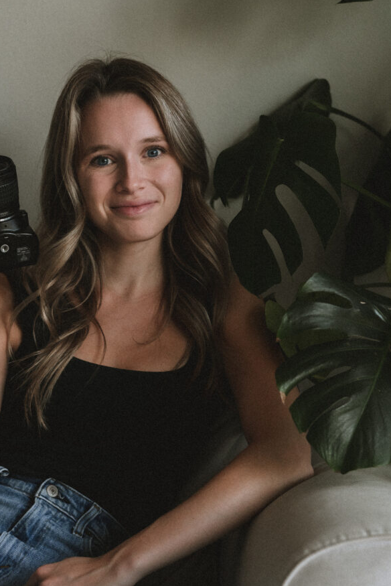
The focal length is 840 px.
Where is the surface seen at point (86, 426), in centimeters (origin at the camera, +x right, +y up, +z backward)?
(-17, -21, -134)

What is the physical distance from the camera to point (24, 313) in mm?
1403

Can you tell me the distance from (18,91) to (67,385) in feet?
2.07

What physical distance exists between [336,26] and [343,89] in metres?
0.12

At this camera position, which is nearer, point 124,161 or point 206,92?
point 124,161

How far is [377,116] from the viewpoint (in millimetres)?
1667

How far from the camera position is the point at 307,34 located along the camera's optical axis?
1.63 meters

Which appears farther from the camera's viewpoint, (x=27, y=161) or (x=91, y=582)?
(x=27, y=161)

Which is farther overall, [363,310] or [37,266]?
[37,266]

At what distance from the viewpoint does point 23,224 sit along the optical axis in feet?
4.43

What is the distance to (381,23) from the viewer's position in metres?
1.63

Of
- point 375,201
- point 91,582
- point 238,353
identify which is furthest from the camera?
point 375,201

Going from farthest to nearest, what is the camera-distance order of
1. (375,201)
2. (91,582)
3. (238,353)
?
(375,201)
(238,353)
(91,582)

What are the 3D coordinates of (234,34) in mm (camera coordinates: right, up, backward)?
(74, 492, -1626)

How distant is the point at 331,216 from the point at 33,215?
67 centimetres

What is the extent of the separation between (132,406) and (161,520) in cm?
23

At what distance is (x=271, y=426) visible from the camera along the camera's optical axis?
1.21 m

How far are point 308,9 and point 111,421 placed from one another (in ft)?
2.83

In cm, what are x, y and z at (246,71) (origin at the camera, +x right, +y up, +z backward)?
(10, 43, -164)

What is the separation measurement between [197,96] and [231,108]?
0.23 ft

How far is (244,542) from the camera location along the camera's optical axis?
3.69ft

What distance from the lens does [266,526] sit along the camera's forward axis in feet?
3.53

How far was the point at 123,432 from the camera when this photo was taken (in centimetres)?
134
